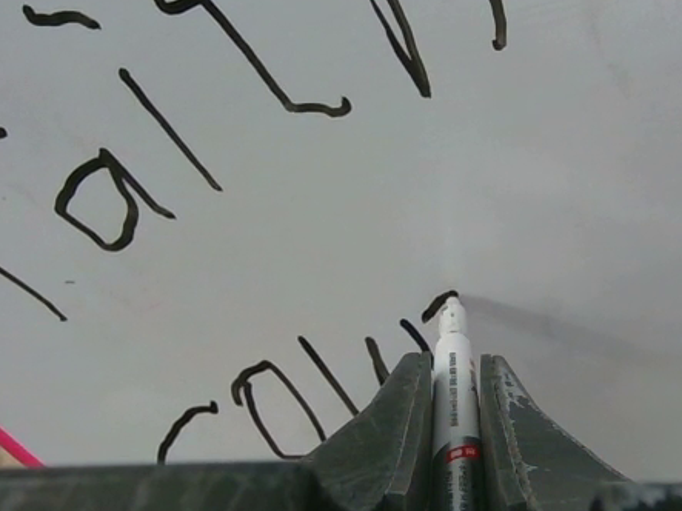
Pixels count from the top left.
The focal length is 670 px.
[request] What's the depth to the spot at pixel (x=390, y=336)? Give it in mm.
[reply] Roughly 213 mm.
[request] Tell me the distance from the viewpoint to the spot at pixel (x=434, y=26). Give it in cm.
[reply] Around 16.2 cm.
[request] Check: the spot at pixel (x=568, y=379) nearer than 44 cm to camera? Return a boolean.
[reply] True
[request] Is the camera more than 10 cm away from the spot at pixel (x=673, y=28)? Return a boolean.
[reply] True
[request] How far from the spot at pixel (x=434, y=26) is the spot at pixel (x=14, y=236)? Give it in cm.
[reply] I get 13.6 cm.
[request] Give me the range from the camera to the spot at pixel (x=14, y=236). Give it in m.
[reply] Its depth is about 0.213 m.
